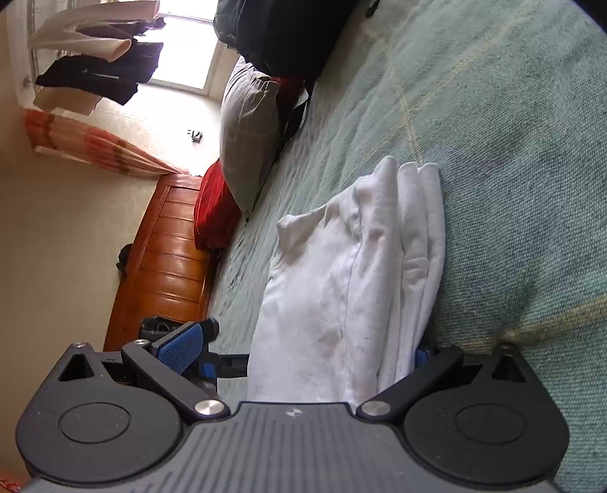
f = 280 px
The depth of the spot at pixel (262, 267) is 47.6 cm.
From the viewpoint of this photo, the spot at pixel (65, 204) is 143.5 cm away.
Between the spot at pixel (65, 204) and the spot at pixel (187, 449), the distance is 212.5 cm.
